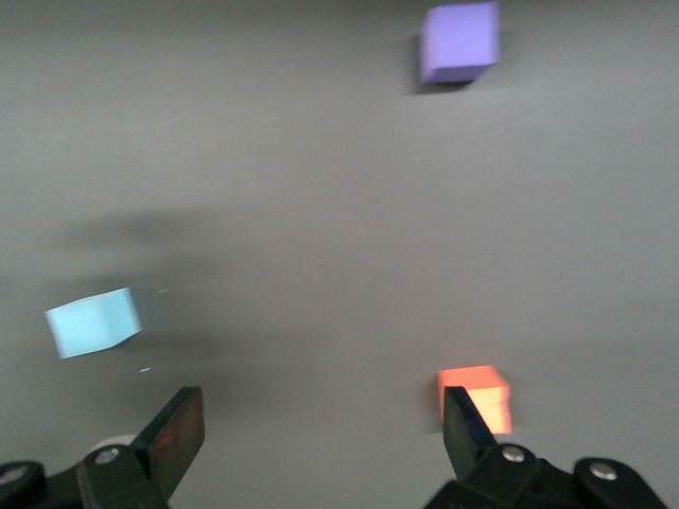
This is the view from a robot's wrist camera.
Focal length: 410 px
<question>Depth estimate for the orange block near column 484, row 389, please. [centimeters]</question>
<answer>46.9 centimeters</answer>
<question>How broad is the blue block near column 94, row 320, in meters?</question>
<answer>0.063 meters</answer>
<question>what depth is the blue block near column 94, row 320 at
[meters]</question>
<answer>0.470 meters</answer>
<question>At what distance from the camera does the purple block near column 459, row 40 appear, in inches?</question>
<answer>16.8 inches</answer>
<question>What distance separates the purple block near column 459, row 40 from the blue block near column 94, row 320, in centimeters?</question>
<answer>50.8 centimeters</answer>
